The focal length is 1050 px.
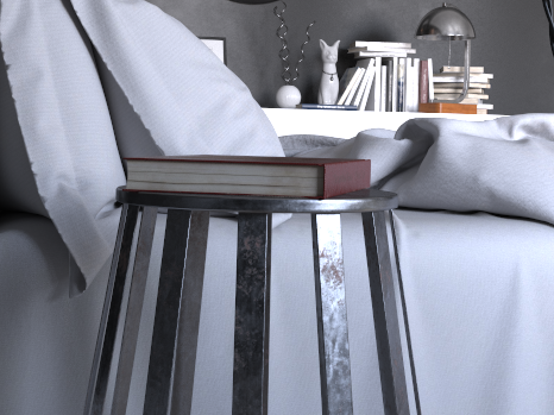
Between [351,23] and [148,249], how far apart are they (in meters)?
4.57

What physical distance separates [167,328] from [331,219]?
0.82 feet

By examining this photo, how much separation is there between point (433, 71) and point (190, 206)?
16.4 ft

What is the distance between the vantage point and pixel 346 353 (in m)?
1.35

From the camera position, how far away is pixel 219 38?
19.0 feet

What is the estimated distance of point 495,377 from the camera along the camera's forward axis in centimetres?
211

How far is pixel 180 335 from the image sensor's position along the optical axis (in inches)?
68.0

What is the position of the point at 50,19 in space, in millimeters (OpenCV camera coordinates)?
(-430, -357, 1977)

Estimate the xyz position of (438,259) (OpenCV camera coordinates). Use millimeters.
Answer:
(314, 101, 2072)

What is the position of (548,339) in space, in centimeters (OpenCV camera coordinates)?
(54, 26, 214)

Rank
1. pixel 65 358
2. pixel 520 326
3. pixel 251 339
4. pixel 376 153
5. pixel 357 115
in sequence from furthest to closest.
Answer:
pixel 357 115 > pixel 376 153 > pixel 520 326 > pixel 65 358 > pixel 251 339

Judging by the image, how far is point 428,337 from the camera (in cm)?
207

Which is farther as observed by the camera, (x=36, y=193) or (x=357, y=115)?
(x=357, y=115)

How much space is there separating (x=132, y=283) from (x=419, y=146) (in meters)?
1.06

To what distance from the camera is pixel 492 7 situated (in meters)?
6.24

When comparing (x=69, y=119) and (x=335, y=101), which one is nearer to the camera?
(x=69, y=119)

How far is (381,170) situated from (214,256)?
2.17 ft

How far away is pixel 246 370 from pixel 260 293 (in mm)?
96

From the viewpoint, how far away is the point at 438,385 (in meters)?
2.09

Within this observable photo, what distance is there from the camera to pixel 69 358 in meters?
1.89

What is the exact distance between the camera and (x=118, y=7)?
6.68 feet

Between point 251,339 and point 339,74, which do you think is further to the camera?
point 339,74

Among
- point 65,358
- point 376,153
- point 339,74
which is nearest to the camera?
point 65,358
